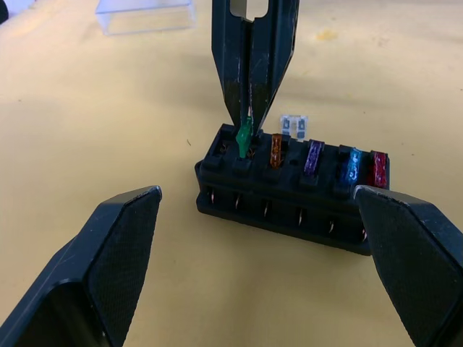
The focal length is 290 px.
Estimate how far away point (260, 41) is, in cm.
11.1
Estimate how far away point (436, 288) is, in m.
0.06
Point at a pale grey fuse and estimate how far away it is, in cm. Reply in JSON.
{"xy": [294, 126], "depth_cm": 19.1}
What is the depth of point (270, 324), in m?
0.12
